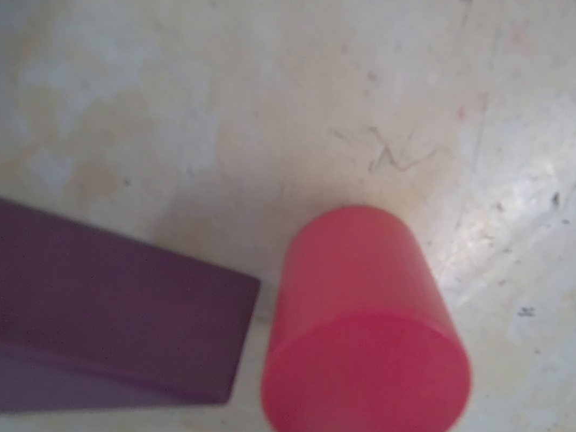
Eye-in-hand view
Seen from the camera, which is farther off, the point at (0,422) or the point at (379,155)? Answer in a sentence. Given the point at (0,422) and the point at (379,155), the farther one from the lens is the point at (0,422).
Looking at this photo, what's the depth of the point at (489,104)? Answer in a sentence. In camera coordinates, the point at (489,104) has a depth of 58 millimeters.
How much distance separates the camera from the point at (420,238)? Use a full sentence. The distance between the camera and the point at (420,238) comes out to 68 millimeters.
